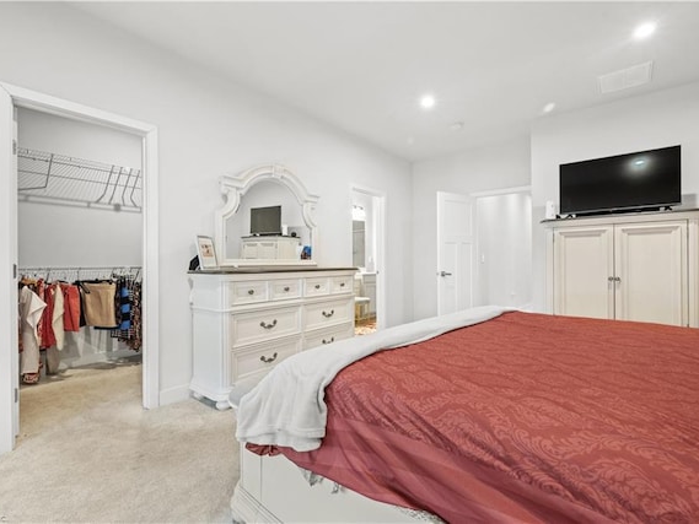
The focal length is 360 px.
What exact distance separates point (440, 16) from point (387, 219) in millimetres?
2876

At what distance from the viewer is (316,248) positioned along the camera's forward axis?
12.3 ft

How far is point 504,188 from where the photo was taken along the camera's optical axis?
4.61 m

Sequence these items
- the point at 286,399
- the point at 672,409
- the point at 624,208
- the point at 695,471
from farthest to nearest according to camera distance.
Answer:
the point at 624,208 → the point at 286,399 → the point at 672,409 → the point at 695,471

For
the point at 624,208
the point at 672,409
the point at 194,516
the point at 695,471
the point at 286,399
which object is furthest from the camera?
the point at 624,208

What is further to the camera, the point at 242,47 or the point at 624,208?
the point at 624,208

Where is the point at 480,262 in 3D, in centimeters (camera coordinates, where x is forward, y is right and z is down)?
(598, 222, 0)

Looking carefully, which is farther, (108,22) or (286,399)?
(108,22)

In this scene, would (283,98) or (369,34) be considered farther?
(283,98)

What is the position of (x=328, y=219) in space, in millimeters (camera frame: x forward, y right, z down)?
(4044, -233, -488)

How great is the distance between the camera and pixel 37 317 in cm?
275

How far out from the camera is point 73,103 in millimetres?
2247

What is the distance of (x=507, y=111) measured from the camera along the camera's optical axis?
144 inches

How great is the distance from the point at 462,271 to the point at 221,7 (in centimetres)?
390

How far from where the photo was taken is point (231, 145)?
311 centimetres

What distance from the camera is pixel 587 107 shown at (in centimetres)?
355

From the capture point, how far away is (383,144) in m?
4.71

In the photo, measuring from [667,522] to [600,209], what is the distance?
11.2 ft

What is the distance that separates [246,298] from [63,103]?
1.64 metres

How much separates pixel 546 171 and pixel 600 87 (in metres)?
0.90

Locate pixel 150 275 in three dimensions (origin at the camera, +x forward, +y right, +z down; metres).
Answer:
(2.58, -1.42, 0.10)

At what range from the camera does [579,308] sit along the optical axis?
3181 mm

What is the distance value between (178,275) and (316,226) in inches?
58.1
